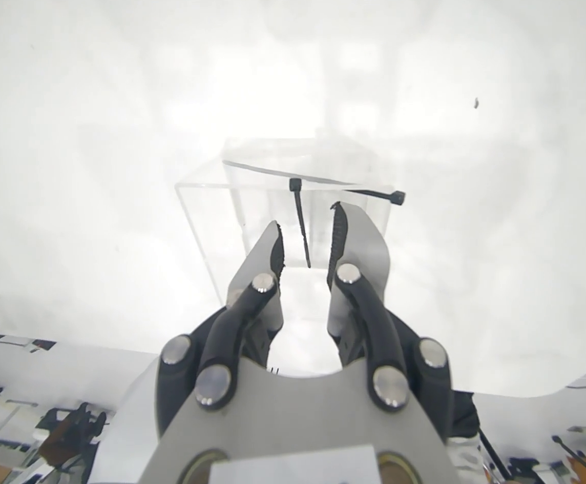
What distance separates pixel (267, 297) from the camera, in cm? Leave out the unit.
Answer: 8.6
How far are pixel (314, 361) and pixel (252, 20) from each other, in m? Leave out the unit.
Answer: 0.292
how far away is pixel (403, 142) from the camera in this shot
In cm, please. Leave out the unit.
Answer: 10.7
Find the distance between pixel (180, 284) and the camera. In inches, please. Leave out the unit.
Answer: 8.9
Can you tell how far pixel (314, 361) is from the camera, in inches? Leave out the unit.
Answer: 10.6
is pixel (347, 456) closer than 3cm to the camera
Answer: No
